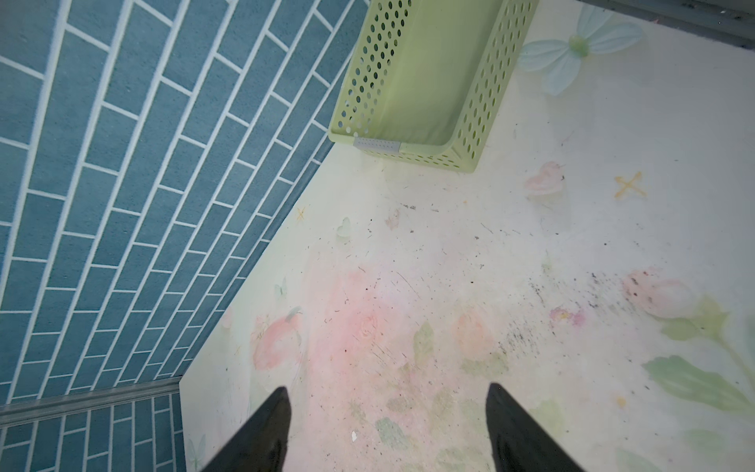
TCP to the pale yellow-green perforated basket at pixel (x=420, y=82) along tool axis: 0.405 m
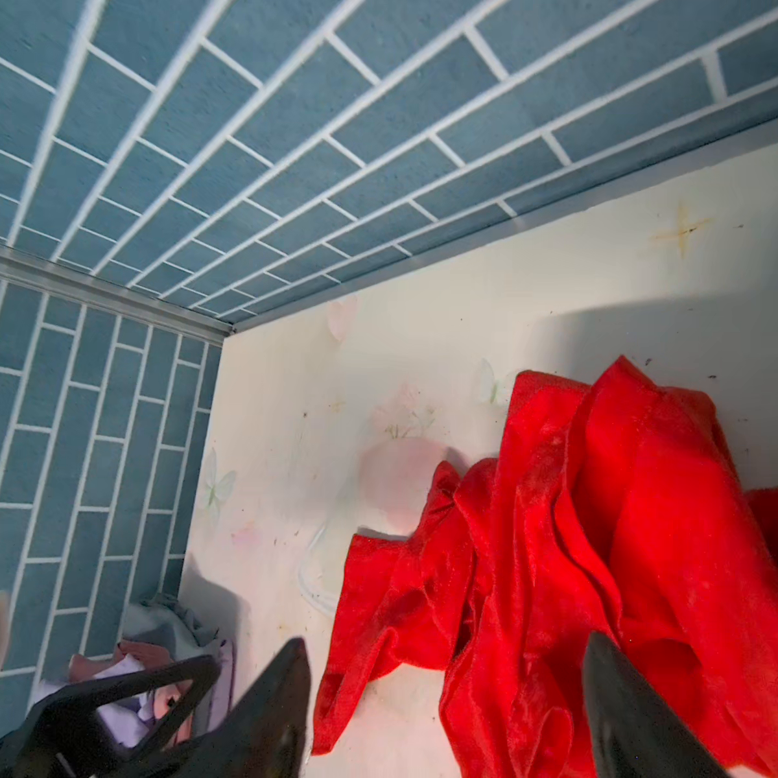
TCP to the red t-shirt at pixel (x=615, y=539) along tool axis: 0.075 m
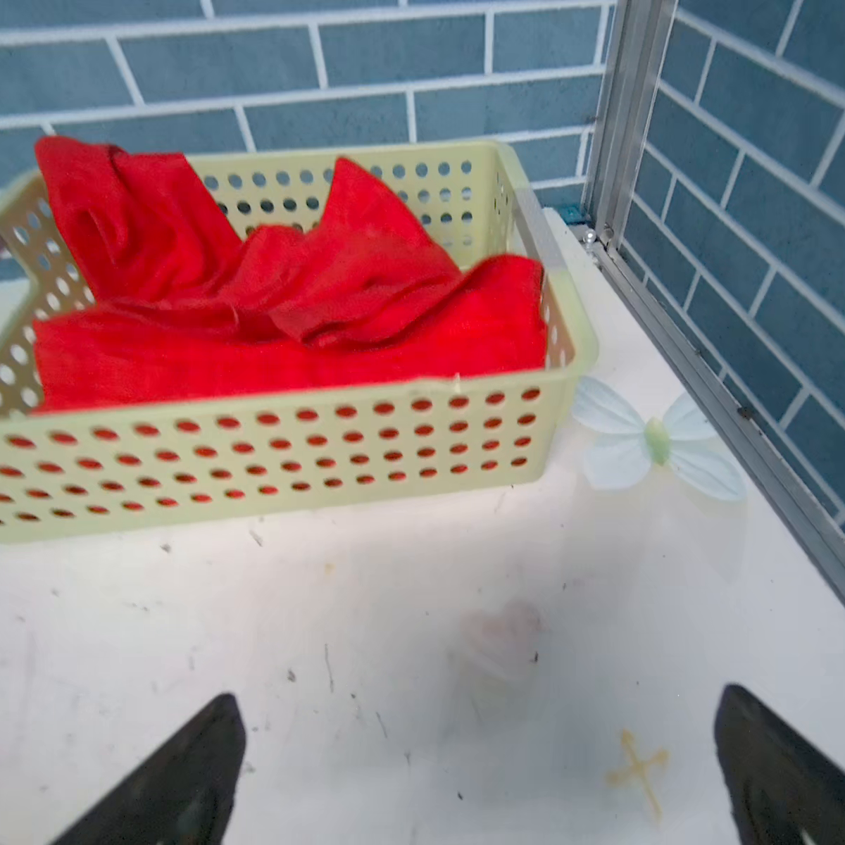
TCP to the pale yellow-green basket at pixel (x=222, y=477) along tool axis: 0.118 m
